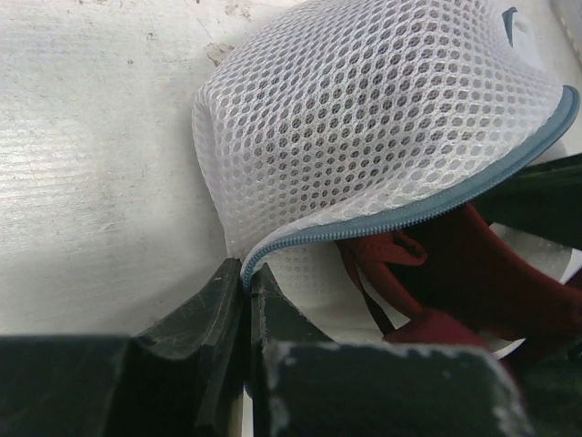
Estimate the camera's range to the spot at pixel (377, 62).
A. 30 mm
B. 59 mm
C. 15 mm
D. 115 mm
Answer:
D
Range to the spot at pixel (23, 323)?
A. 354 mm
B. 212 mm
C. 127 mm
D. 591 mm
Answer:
C
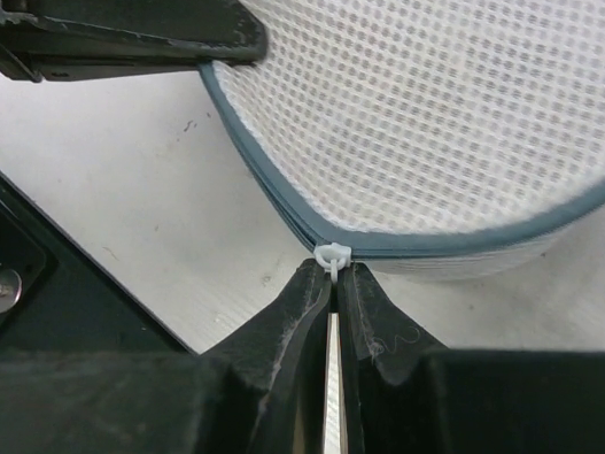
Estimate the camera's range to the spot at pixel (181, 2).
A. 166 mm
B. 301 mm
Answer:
A
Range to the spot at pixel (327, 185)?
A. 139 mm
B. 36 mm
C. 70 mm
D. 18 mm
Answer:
A
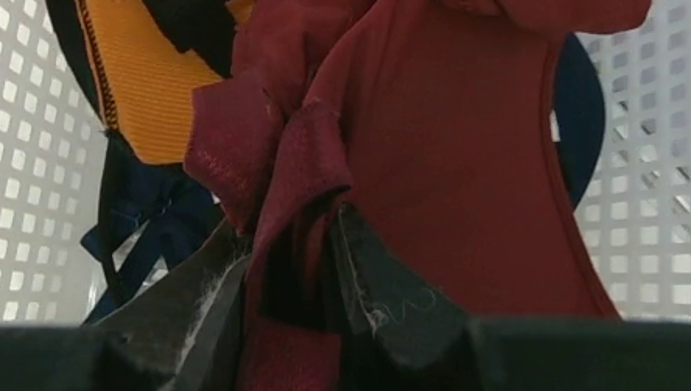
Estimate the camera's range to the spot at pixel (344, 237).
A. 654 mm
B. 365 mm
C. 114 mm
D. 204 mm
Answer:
C
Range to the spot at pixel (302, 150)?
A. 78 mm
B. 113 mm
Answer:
B
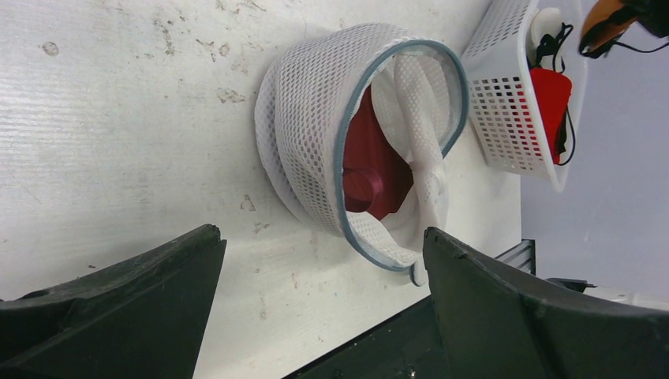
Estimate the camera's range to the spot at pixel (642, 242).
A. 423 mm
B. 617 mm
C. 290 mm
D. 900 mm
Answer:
B
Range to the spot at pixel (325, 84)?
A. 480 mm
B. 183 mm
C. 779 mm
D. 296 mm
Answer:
B
